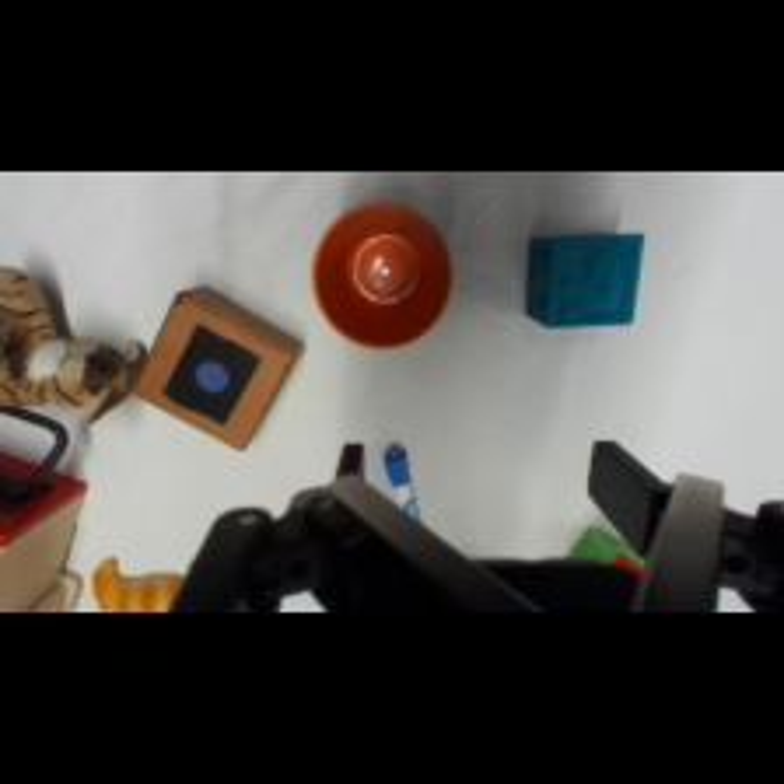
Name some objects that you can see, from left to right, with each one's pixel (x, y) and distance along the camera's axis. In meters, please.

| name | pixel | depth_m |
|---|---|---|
| tiger plush toy | [36, 362] | 0.278 |
| red and beige box | [36, 537] | 0.325 |
| brown wooden box | [278, 351] | 0.294 |
| orange bowl | [383, 271] | 0.309 |
| blue marker | [397, 463] | 0.345 |
| teal cube block | [582, 281] | 0.265 |
| green block | [596, 544] | 0.363 |

